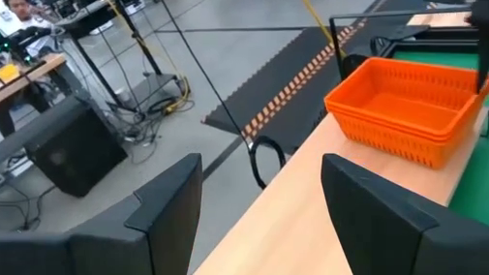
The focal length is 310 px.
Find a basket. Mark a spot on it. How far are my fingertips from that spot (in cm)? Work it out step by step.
Where the fingertips would meet: pixel (262, 172), depth ≈ 11.0 cm
Basket: pixel (404, 106), depth ≈ 44.0 cm
Ahead = object depth − fingertip depth = 44.0 − 11.0 = 33.0 cm
Right of the fingertips ≈ 23.0 cm
Down from the fingertips ≈ -3.5 cm
Straight-line distance = √(ahead² + right² + down²) = √(33.0² + 23.0² + (-3.5)²) = 40.4 cm
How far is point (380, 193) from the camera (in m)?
0.07
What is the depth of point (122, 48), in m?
3.78
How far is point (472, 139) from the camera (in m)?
0.37
